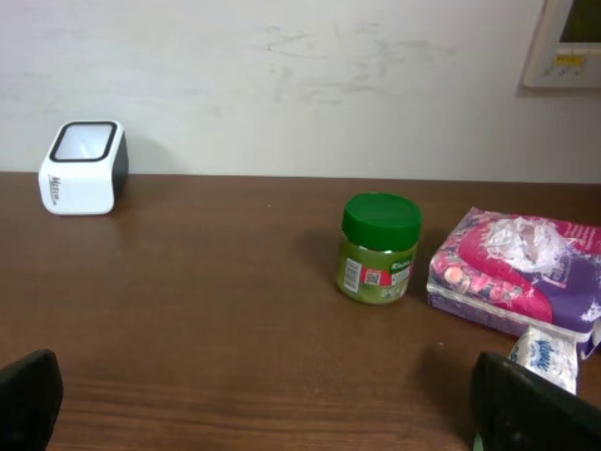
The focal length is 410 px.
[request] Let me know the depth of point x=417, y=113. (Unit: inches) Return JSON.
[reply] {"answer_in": 23.4}
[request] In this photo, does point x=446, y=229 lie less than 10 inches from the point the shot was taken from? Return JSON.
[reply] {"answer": false}
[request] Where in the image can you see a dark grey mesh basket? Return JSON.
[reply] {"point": null}
